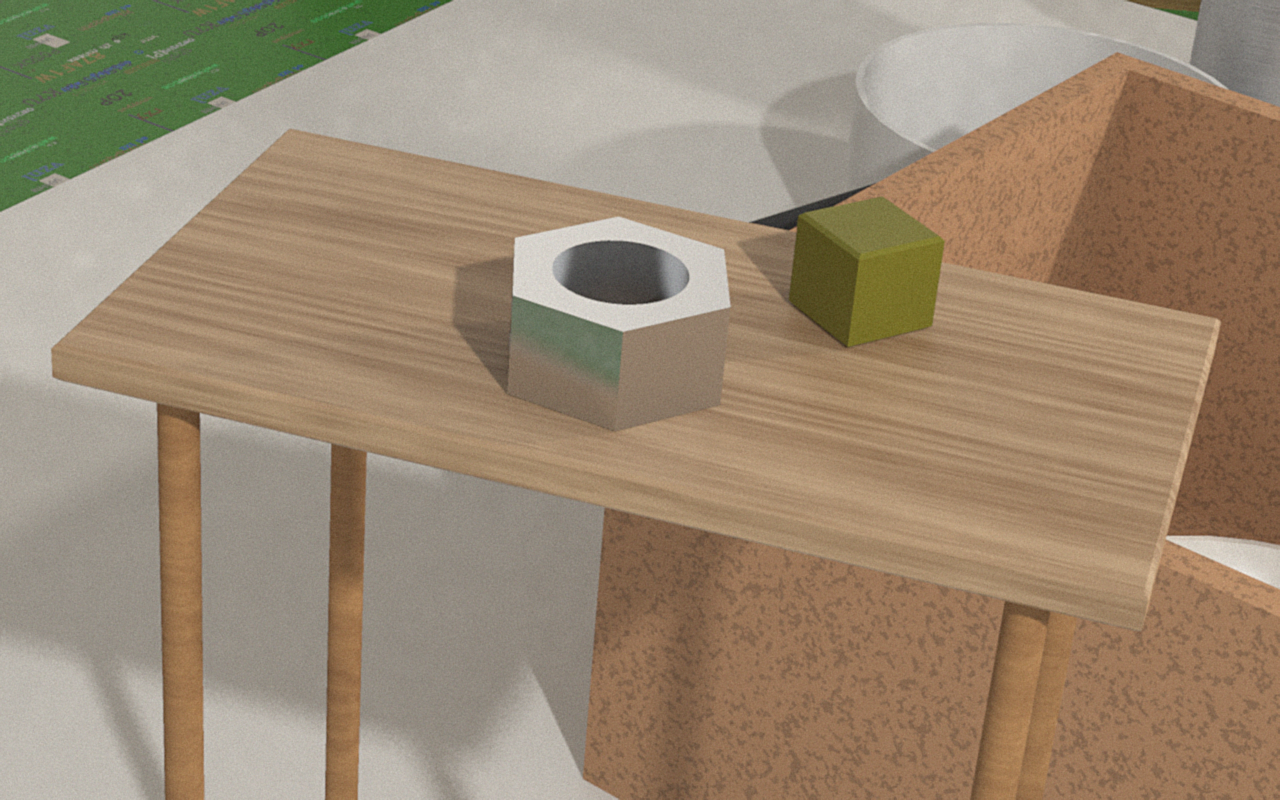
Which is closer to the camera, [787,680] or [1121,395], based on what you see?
[1121,395]

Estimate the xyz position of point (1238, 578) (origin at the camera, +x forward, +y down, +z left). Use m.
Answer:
(0.684, 0.046, -0.155)

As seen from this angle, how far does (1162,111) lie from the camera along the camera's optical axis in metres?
0.972

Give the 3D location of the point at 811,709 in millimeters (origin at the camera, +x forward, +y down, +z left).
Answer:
(786, 92, -51)

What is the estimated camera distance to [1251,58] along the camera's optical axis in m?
1.194

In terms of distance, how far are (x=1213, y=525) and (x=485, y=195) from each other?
0.547m

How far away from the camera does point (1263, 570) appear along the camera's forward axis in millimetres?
940

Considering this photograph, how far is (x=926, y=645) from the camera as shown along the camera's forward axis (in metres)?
0.748

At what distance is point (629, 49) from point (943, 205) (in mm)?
524

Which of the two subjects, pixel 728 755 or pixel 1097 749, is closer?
pixel 1097 749

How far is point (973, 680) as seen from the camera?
2.434 ft

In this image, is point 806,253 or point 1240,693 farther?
point 1240,693

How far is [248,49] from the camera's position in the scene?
3360 millimetres

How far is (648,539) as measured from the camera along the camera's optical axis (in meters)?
0.803

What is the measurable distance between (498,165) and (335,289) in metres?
0.758

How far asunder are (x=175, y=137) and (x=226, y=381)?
809mm

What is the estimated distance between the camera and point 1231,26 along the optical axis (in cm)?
119.5
